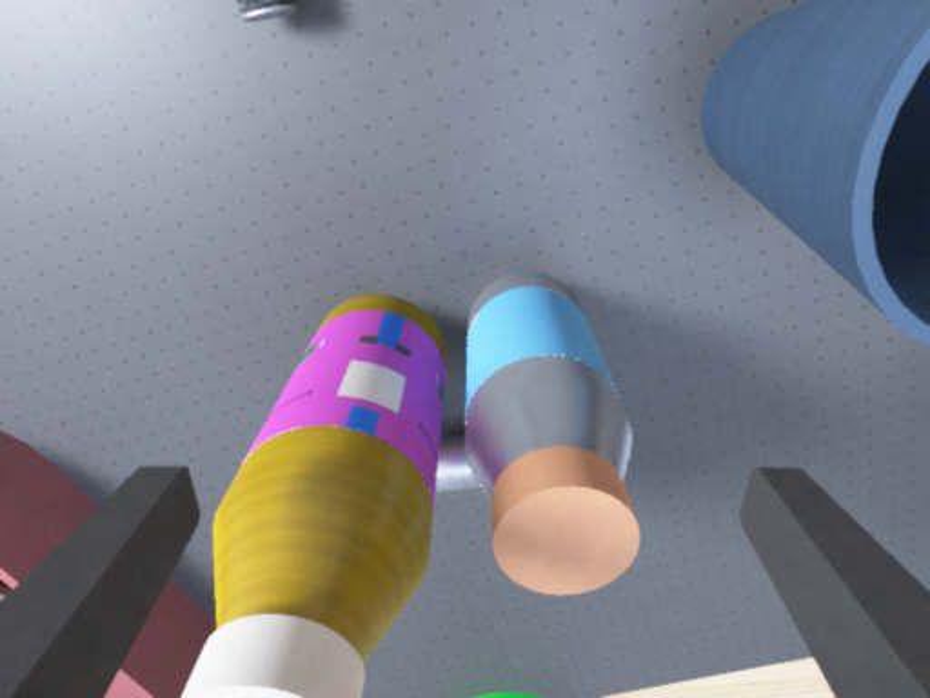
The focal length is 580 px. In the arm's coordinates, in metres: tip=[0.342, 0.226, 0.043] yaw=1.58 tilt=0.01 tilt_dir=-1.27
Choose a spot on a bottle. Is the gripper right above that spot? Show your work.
Bottle: at (547, 438)
Where the gripper would land: (472, 265)
Offset right in the picture ≈ 0.017 m
Offset up in the picture ≈ -0.009 m
Picture right, in the arm's axes = (cos(yaw), sin(yaw)) = (cos(1.58), sin(1.58)) = (-0.009, 1.000)
Picture up, in the arm's axes = (-sin(yaw), cos(yaw)) = (-1.000, -0.009)
Move = offset right × picture right + offset up × picture up = 0.017 × (-0.009, 1.000) + (-0.009) × (-1.000, -0.009) = (0.009, 0.017) m
Goal = tip + move = (0.342, 0.226) + (0.009, 0.017) = (0.351, 0.243) m
Length of the move = √(0.009² + 0.017²) = 0.019 m
Lined up (within 0.02 m)? 0.019 < 0.02, so yes
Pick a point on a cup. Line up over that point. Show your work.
Cup: at (827, 139)
Where the gripper would land: (472, 265)
Offset right in the picture ≈ 0.061 m
Offset up in the picture ≈ 0.052 m
Picture right, in the arm's axes = (cos(yaw), sin(yaw)) = (cos(1.58), sin(1.58)) = (-0.009, 1.000)
Picture up, in the arm's axes = (-sin(yaw), cos(yaw)) = (-1.000, -0.009)
Move = offset right × picture right + offset up × picture up = 0.061 × (-0.009, 1.000) + 0.052 × (-1.000, -0.009) = (-0.053, 0.061) m
Goal = tip + move = (0.342, 0.226) + (-0.053, 0.061) = (0.289, 0.287) m
Length of the move = √((-0.053)² + 0.061²) = 0.081 m
Lined up already (within 0.02 m)? 0.081 ≥ 0.02, so no
